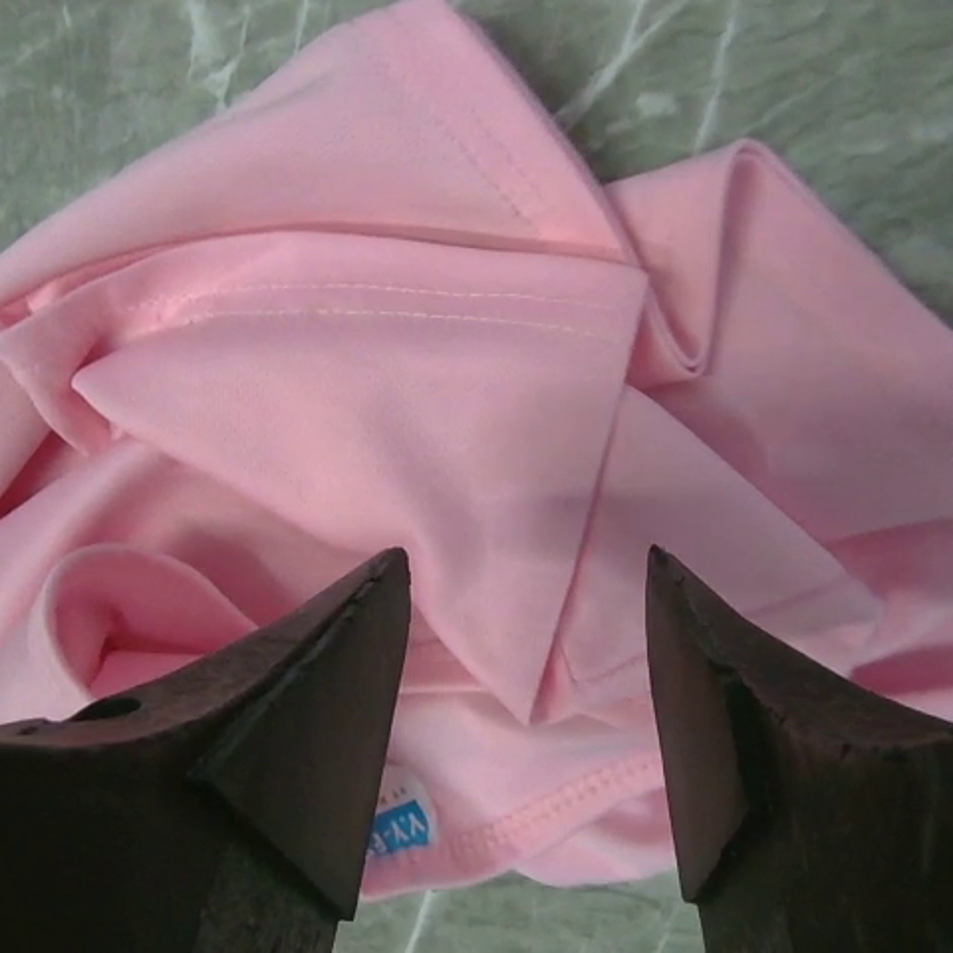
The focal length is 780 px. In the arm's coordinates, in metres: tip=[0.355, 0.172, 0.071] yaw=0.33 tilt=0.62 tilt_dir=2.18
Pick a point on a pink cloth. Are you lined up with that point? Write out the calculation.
Pink cloth: pixel (358, 322)
Spot straight below the gripper: (553, 520)
Gap right in the picture ≈ -0.045 m
Gap up in the picture ≈ 0.043 m
Picture right, in the arm's axes = (cos(yaw), sin(yaw)) = (cos(0.33), sin(0.33)) = (0.946, 0.324)
Picture up, in the arm's axes = (-sin(yaw), cos(yaw)) = (-0.324, 0.946)
Move = gap right · picture right + gap up · picture up = -0.045 · (0.946, 0.324) + 0.043 · (-0.324, 0.946) = (-0.057, 0.026) m
Goal = tip + move = (0.355, 0.172) + (-0.057, 0.026) = (0.298, 0.198) m
Distance to move = √((-0.057)² + 0.026²) = 0.063 m
Lined up (within 0.02 m)? 0.063 ≥ 0.02, so no
